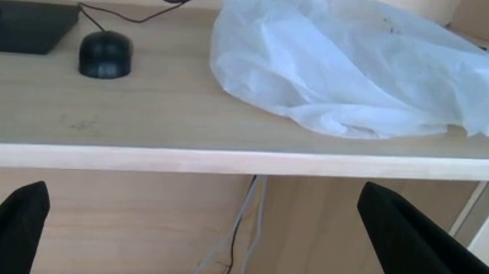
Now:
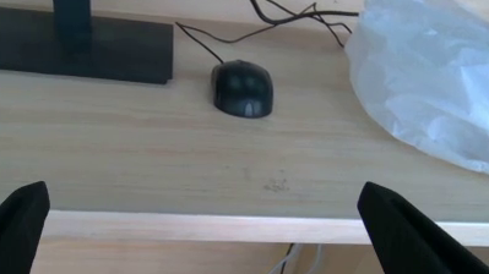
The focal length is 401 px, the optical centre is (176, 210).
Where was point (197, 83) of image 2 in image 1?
[77, 54]
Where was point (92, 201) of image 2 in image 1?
out of view
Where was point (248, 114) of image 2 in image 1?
[101, 75]
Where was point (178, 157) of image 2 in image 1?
[11, 105]
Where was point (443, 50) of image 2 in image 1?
[257, 11]
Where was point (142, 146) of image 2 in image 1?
out of view
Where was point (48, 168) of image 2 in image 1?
out of view
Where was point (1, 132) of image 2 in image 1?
out of view
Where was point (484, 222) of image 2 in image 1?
[254, 150]
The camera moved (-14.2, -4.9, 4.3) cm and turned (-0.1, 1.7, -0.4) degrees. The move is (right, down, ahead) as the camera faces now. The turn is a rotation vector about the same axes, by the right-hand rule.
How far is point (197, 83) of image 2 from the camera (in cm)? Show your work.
Same point in image 1: (77, 54)
Lens distortion: small
Without the rotation = (77, 54) rotated by (0.1, -1.7, 0.4) degrees = (65, 51)
Shift in x = 65 - 197 = -132 px
Pixels from centre = 65 - 176 = -111 px
Depth = (focal length * move right - pixels from centre * move ahead) / shift = (401 * (-14.2) - (-111) * 4.3) / (-132) = (-5694.2 - (-477.3)) / (-132) = -5216.9 / (-132) = 39.5 cm
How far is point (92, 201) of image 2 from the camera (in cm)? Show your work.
Same point in image 1: out of view, so can't triangulate
Depth by eye ≈ 22.0 cm
